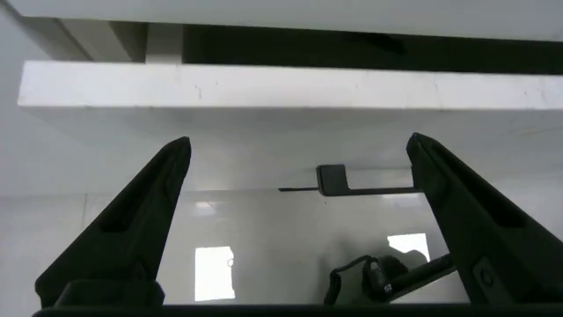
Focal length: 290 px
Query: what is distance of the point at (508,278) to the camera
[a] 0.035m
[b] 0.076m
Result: [b] 0.076m
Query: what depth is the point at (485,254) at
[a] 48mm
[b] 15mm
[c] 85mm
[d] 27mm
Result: [c] 85mm
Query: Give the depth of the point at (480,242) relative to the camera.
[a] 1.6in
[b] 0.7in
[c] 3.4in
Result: [c] 3.4in
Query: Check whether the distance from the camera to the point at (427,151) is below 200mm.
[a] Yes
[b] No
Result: [a] Yes
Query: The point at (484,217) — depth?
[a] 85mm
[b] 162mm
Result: [a] 85mm
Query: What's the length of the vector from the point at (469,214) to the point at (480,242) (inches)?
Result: 0.4in
